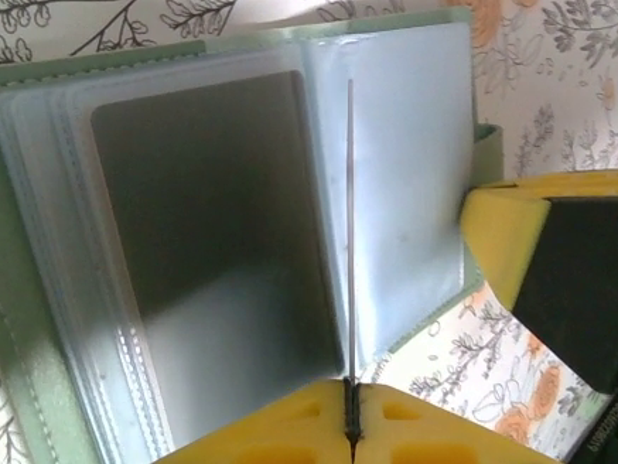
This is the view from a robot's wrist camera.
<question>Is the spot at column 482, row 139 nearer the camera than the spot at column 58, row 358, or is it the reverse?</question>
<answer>The spot at column 58, row 358.</answer>
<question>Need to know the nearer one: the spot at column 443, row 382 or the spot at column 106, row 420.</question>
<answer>The spot at column 106, row 420.</answer>
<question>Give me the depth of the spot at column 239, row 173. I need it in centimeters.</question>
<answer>12.4 centimeters.</answer>
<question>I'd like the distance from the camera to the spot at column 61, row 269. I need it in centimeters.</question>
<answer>10.4 centimeters.</answer>
